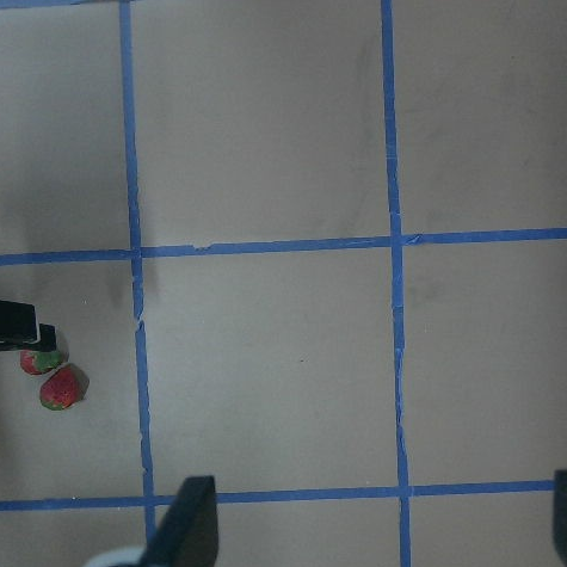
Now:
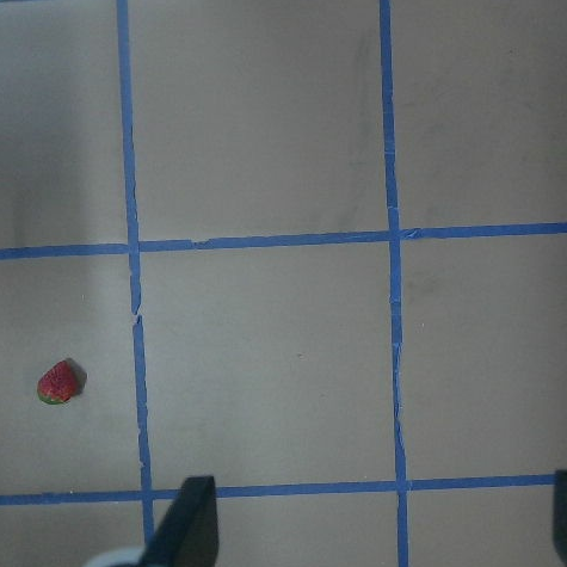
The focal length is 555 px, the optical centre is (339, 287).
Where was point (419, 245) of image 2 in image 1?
[421, 250]
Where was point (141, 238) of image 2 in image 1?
[143, 244]
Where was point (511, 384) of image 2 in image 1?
[513, 390]
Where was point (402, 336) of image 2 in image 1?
[404, 341]
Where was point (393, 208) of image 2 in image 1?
[395, 213]
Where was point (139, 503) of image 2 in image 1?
[141, 508]
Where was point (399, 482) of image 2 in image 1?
[401, 488]
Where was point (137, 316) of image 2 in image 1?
[140, 322]
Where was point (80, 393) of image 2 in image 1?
[82, 399]
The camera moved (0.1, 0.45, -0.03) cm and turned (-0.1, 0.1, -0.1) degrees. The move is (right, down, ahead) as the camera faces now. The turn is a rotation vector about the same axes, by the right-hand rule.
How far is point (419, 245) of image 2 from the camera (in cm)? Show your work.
Match in image 1: (421, 250)
Lens distortion: small
Without the rotation = (421, 250) rotated by (0.1, -0.1, 0.1) degrees = (420, 249)
Parallax in y = 249 - 245 = 4 px, too small to triangulate
Depth ~ 51.8 cm
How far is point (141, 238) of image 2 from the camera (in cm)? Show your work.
Match in image 1: (143, 244)
Lens distortion: small
Without the rotation = (143, 244) rotated by (0.1, -0.1, 0.1) degrees = (142, 243)
Parallax in y = 243 - 238 = 5 px, too small to triangulate
Depth ~ 51.9 cm
